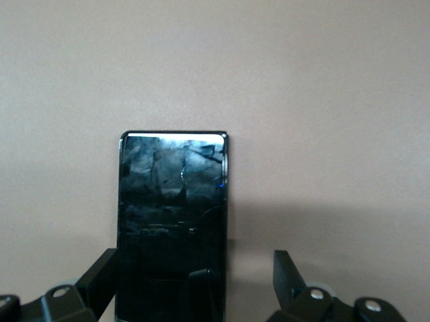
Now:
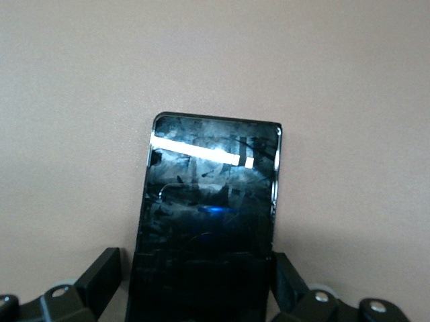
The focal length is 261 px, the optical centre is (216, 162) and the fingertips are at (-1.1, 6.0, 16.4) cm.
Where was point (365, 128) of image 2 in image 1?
[302, 127]
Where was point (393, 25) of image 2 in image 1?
[324, 28]
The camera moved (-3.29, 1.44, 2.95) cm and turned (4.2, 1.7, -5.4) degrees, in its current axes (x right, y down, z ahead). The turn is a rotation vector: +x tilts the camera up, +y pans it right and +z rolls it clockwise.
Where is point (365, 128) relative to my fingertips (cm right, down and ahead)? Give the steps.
In image 1: (302, 127)
Lens distortion: small
With the camera's turn undone = (302, 127) rotated by (-4.2, -1.7, 5.4) degrees = (295, 154)
Disparity in x = 295 − 365 = -70 px
Pixels from centre = 295 − 216 = 79 px
Depth = (focal length × move right − pixels from centre × move ahead) / disparity = (261 × (-3.29) − 79 × 2.95) / (-70) = (-858.69 − 233.05) / (-70) = -1091.74 / (-70) = 15.6 cm
Right of the camera = (x − centre x) × depth / focal length = (365 − 216) × 15.6 / 261 = 8.9 cm
Down from the camera = (y − centre y) × depth / focal length = (128 − 162) × 15.6 / 261 = -2.0 cm
From the fingertips = (right, down, depth) − fingertips = (8.9, -2.0, 15.6) − (-1.1, 6.0, 16.4) = (10.0, -8.0, -0.8) cm
Is that point where the fingertips would close? no
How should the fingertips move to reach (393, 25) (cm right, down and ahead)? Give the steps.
In image 1: (324, 28)
Lens distortion: small
With the camera's turn undone = (324, 28) rotated by (-4.2, -1.7, 5.4) degrees = (322, 63)
Disparity in x = 322 − 393 = -71 px
Pixels from centre = 322 − 216 = 106 px
Depth = (focal length × move right − pixels from centre × move ahead) / disparity = (261 × (-3.29) − 106 × 2.95) / (-71) = (-858.69 − 312.7) / (-71) = -1171.39 / (-71) = 16.5 cm
Right of the camera ≈ 11.3 cm
Down from the camera ≈ -8.8 cm
From the fingertips = (right, down, depth) − fingertips = (11.3, -8.8, 16.5) − (-1.1, 6.0, 16.4) = (12.4, -14.8, 0.1) cm
Is that point where the fingertips would close? no
